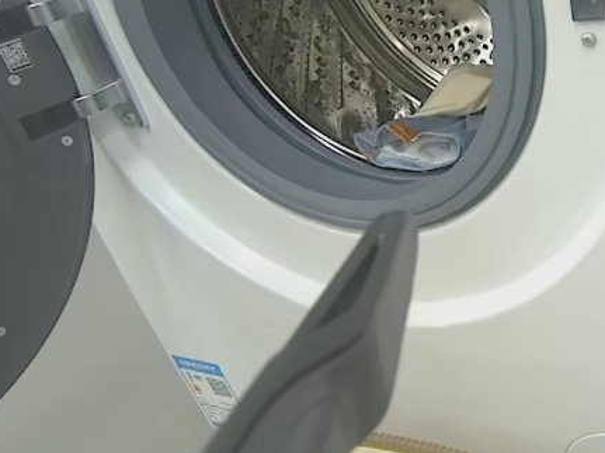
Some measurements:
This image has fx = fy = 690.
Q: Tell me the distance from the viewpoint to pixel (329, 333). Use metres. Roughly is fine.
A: It's 0.08 metres away.
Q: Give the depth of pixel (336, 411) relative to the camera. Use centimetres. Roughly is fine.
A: Maybe 8 centimetres.
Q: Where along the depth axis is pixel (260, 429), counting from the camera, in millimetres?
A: Its depth is about 73 millimetres.
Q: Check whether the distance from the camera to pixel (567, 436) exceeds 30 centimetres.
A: Yes
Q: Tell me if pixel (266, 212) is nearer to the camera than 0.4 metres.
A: No
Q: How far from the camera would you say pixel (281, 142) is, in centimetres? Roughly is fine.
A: 59 centimetres or so.
